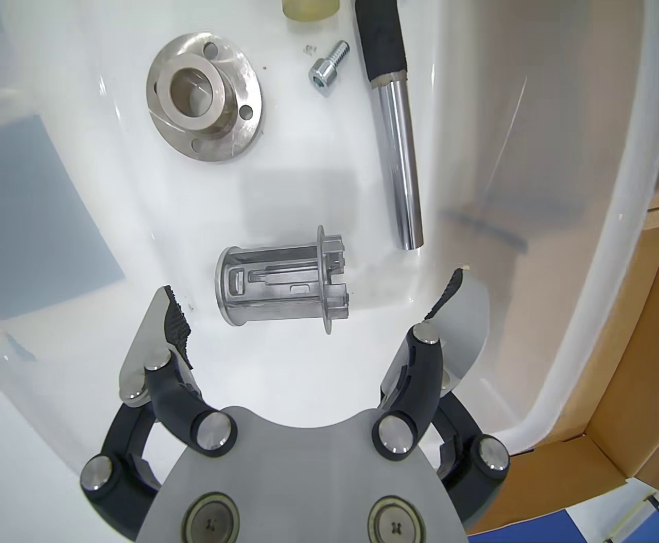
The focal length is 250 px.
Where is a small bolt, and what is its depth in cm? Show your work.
Pixel: (327, 69)
Endpoints: (314, 85), (347, 43)
Size in pixels = √((347 − 314)² + (85 − 43)²) = 53 px
True size ≈ 2.7 cm
Distance from the camera = focal length × true size / size in pixels = 250 × 2.7 / 53 = 12.7 cm
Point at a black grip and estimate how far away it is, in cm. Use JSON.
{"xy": [397, 155], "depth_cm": 14.5}
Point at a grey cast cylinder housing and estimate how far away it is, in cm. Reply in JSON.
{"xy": [281, 290], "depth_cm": 12.0}
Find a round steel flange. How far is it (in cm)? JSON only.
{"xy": [202, 109], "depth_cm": 13.4}
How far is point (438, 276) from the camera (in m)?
0.184
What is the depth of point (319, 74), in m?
0.129
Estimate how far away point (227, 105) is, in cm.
12.5
